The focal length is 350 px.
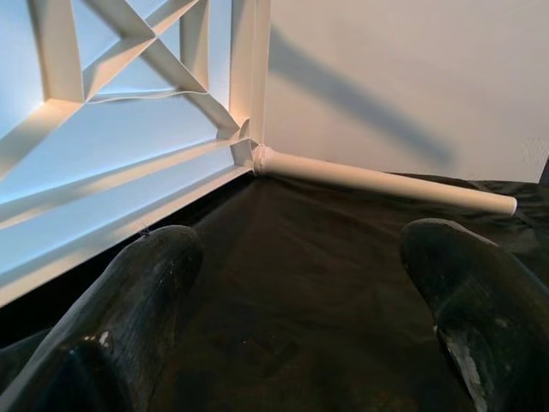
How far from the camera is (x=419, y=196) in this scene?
49.5cm

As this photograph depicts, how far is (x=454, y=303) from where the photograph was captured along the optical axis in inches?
2.95

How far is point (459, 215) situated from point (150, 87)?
412 millimetres

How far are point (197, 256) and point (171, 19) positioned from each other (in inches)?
10.29

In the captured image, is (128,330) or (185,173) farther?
(185,173)

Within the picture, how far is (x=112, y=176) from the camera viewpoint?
0.285m

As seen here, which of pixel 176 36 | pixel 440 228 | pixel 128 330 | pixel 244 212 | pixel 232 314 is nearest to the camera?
pixel 128 330

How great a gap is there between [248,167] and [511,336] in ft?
1.611

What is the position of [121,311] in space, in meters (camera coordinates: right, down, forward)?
(-0.028, 0.020, 0.062)

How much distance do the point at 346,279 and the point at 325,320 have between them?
61 mm

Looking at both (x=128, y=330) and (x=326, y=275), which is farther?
(x=326, y=275)

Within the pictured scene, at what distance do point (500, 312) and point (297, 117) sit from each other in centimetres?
64.8

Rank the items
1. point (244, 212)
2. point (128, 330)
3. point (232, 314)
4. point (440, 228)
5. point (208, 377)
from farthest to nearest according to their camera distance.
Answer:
point (244, 212) > point (232, 314) > point (208, 377) > point (440, 228) > point (128, 330)

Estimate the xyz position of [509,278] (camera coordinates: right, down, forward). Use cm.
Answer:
(4.3, 1.4, 6.4)

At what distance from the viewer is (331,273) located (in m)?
0.305

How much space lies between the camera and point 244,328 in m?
0.232

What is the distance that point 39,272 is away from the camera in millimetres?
233

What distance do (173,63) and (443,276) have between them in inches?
11.52

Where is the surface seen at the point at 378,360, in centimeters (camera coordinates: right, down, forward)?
(6.3, 9.7, 21.1)

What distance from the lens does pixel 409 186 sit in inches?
19.56

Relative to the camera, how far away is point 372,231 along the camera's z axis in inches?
15.73

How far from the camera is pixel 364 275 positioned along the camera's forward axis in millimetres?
305

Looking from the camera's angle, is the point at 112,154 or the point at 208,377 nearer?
the point at 208,377
